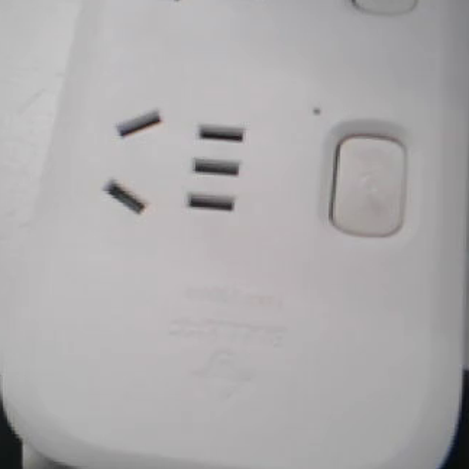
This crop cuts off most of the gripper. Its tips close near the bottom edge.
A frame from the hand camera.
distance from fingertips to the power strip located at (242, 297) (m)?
about 0.032 m
